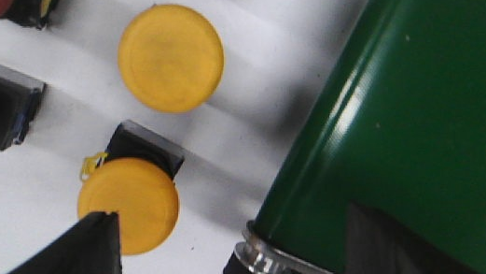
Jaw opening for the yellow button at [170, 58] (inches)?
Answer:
Somewhere near 1.5 in.
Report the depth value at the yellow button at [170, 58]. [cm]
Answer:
About 16.5 cm from the camera.
